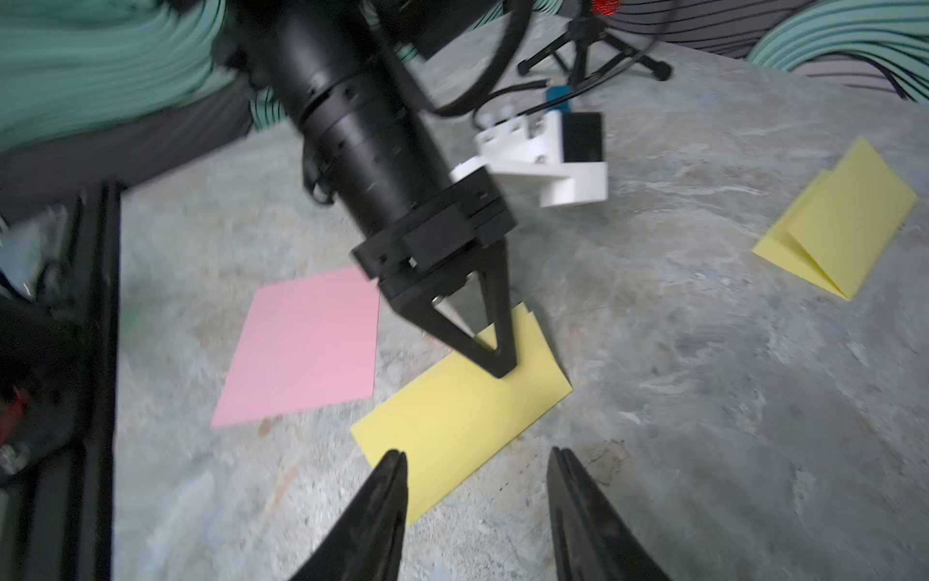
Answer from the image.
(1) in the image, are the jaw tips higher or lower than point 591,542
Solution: higher
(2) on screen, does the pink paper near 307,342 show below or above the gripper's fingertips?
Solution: above
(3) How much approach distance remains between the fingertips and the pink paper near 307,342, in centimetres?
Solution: 14.8 centimetres
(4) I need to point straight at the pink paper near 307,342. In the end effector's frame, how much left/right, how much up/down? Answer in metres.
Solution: left 0.132 metres, down 0.063 metres
